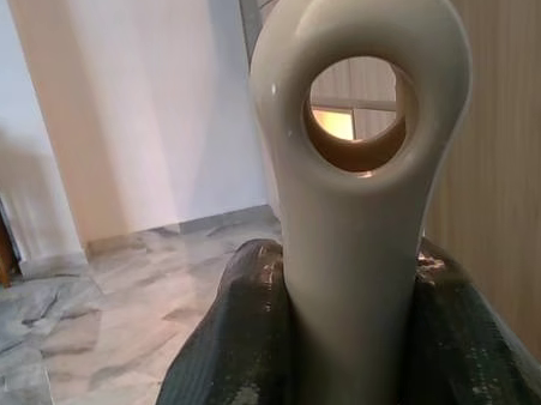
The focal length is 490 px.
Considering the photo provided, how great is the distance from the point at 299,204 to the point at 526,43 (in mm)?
1168

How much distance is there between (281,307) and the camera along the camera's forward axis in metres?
0.068

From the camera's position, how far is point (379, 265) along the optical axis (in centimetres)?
6.5

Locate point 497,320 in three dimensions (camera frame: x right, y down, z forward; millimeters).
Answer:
(33, 17, 67)

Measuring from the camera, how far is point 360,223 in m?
0.062

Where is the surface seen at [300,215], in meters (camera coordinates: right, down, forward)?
(0.004, 0.002, 0.065)

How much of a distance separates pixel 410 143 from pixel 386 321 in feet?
0.086

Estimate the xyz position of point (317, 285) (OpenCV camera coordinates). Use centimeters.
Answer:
(0.7, 1.2, 6.8)

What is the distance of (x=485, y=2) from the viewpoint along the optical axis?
0.994 m

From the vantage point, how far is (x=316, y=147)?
0.214 ft

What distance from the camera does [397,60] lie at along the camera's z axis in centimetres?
6.3

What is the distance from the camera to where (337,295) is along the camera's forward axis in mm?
67

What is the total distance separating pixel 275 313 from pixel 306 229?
0.012 metres

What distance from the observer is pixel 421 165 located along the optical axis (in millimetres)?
62

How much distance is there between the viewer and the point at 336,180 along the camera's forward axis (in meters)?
0.061
